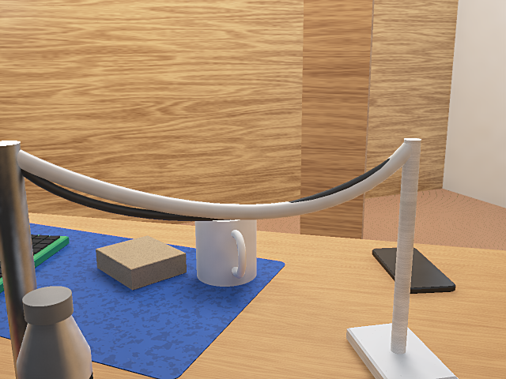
Q: The phone at pixel (421, 272) vs the spot at pixel (108, 315): is the first one nearer the camera? Yes or no?
A: No
Q: How long would a straight line from the phone at pixel (421, 272) to the box at pixel (141, 261) be (meters)?
A: 0.378 m
Q: is the camera less than 4 m away from the spot at pixel (83, 48)
Yes or no?
A: Yes
Q: need distance the mug at pixel (224, 252) to the spot at pixel (381, 339)
(in meters)
A: 0.233 m
Q: I'm wondering how far the spot at pixel (108, 315) is from the spot at pixel (62, 338). (in meters)
A: 0.289 m
Q: What's the depth to the box at pixel (141, 261) (meters)?
A: 0.700 m
Q: Depth estimate for the mug at pixel (224, 252), please. (in meters)
A: 0.681 m
